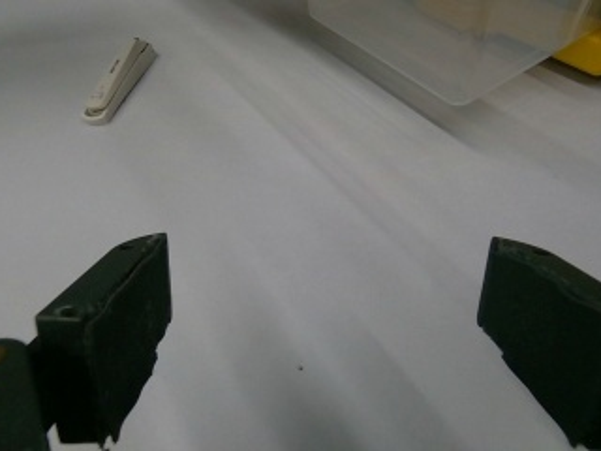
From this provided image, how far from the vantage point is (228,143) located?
0.674 feet

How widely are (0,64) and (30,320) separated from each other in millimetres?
228

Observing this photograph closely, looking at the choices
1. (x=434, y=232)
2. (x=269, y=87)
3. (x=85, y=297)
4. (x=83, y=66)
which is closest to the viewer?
(x=85, y=297)

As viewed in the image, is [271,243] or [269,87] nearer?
[271,243]

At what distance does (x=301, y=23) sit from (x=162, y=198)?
0.542ft

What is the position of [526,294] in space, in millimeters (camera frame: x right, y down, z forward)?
(44, 13, 80)

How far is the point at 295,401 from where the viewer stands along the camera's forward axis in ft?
0.420

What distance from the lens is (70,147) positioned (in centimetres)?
21.6

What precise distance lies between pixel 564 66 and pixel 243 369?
22.5cm

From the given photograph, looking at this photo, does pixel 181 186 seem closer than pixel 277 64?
Yes

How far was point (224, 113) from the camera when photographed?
0.728 ft

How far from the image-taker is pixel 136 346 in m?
0.072

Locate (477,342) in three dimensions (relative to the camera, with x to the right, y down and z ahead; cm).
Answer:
(5.8, 3.8, 13.5)

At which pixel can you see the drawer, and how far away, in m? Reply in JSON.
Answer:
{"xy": [461, 47], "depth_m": 0.163}

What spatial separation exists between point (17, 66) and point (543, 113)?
0.330 m

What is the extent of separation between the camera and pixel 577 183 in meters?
0.172

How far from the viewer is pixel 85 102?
0.793ft

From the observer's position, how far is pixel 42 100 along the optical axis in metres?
0.247
